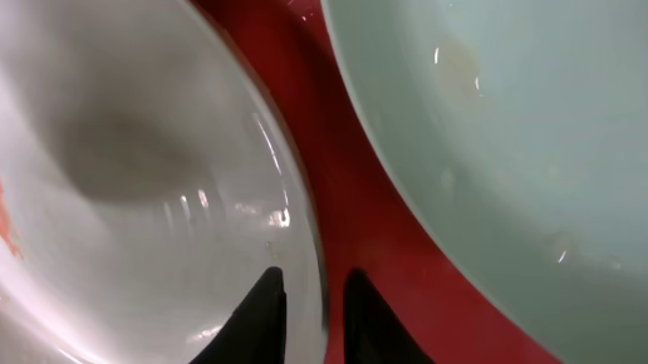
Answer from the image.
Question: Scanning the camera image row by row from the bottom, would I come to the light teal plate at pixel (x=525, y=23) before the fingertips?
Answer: No.

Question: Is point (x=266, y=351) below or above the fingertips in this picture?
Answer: In the picture, point (x=266, y=351) is below the fingertips.

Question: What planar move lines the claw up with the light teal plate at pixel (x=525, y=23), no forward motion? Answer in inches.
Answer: Just 1.5 in right and 2.3 in up.

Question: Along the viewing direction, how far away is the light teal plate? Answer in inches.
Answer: Close to 2.9 in.

